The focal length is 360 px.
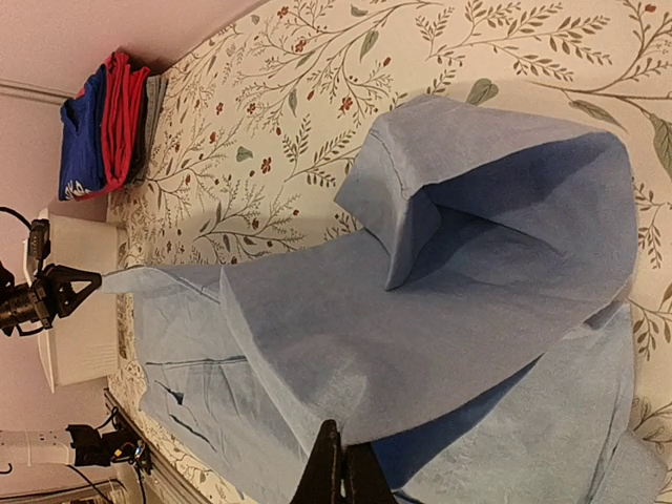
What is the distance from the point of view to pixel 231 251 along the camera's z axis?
0.382 m

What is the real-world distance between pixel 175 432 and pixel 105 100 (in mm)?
554

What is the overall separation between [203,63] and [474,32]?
408 millimetres

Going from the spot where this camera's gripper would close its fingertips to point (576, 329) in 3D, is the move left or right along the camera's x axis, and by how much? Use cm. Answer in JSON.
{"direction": "right", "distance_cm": 13.2}

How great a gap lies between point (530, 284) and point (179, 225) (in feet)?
1.445

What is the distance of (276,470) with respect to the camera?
309mm

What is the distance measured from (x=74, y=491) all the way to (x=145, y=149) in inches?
36.12

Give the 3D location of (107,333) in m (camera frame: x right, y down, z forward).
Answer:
(-0.443, 0.160, 0.579)

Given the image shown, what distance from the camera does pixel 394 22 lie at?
26.1 centimetres

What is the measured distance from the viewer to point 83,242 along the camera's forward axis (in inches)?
21.11

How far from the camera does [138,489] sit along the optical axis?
0.649 metres

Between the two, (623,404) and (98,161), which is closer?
(623,404)

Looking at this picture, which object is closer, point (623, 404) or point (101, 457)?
point (623, 404)

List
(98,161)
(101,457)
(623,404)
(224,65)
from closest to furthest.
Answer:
(623,404)
(224,65)
(98,161)
(101,457)

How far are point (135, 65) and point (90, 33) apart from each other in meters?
0.137

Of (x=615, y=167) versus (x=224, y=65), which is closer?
(x=615, y=167)

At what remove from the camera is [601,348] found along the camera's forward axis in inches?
6.20

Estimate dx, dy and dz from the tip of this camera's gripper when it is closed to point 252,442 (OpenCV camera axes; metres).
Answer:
(-0.091, 0.150, 0.240)

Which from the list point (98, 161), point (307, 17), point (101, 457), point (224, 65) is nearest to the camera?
point (307, 17)

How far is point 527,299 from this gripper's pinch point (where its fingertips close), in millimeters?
129

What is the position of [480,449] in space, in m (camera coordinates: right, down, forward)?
(0.092, 0.129, 0.195)

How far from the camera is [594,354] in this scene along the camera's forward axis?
0.159m

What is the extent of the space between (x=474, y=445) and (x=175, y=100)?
60.1cm

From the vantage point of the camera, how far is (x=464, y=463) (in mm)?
201

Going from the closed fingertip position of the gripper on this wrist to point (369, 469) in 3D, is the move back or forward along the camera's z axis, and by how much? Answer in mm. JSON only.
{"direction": "back", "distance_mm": 27}

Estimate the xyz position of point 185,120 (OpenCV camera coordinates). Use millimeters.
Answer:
(-228, -194, 480)

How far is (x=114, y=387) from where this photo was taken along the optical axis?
69.5 cm
